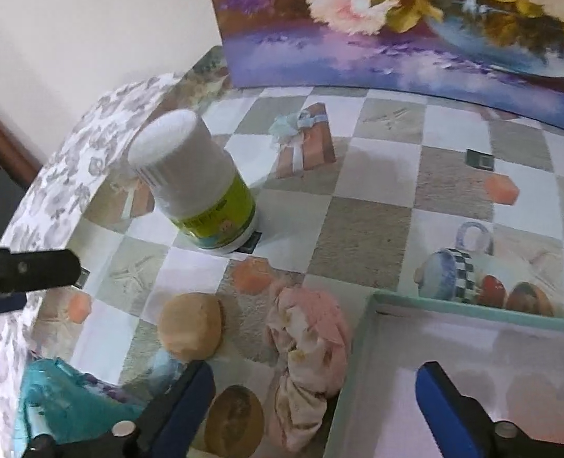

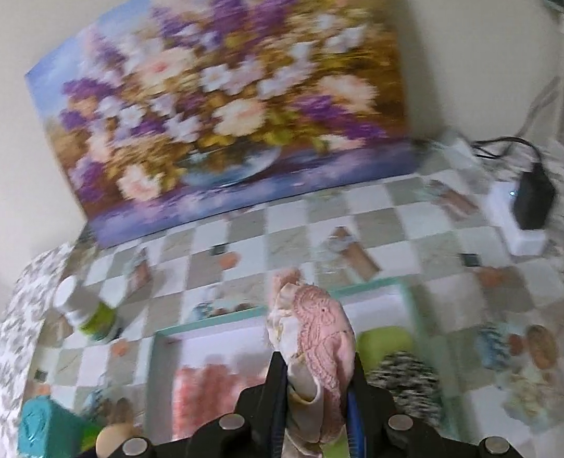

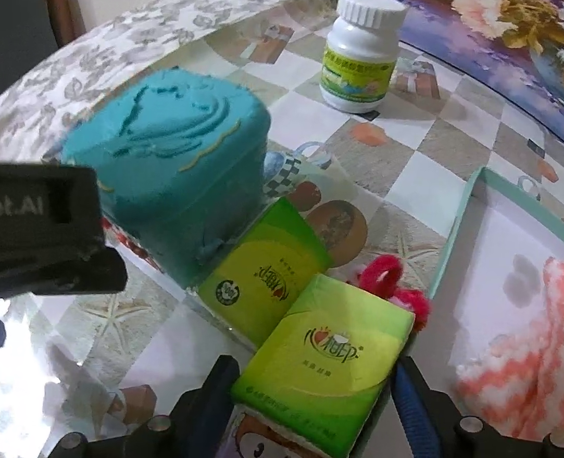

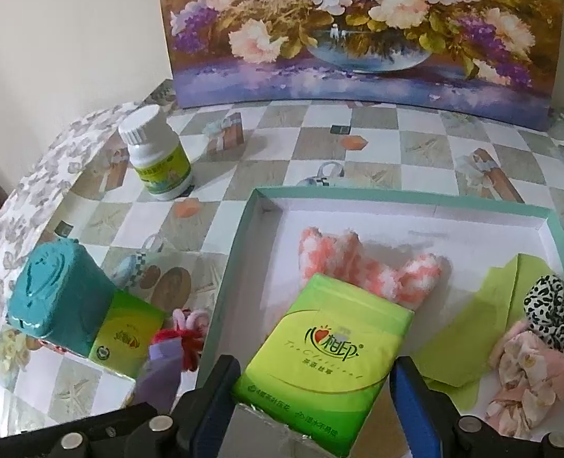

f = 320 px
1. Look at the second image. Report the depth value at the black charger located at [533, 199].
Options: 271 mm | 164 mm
271 mm
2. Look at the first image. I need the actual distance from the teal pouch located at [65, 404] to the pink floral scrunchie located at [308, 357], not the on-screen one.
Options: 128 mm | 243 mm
128 mm
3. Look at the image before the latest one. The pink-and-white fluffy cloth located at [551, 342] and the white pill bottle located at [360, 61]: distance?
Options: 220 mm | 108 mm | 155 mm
220 mm
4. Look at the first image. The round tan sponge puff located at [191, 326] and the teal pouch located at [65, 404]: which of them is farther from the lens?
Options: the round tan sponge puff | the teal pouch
the round tan sponge puff
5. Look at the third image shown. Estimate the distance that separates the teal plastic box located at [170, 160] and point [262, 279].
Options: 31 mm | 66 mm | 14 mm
66 mm
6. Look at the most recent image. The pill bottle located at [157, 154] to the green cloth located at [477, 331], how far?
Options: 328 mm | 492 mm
328 mm
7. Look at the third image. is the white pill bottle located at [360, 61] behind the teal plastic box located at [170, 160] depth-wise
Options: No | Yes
Yes
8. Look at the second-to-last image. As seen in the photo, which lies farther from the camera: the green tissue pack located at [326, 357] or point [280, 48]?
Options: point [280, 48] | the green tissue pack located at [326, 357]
point [280, 48]
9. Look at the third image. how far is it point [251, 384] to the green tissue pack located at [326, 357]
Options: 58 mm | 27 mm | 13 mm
27 mm
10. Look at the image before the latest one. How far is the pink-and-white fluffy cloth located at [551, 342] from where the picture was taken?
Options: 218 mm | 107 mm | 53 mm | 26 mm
107 mm
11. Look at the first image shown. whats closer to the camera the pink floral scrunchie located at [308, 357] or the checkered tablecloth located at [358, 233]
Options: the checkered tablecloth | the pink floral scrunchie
the pink floral scrunchie
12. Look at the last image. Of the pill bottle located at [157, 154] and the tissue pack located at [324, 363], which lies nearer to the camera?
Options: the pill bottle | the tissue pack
the tissue pack
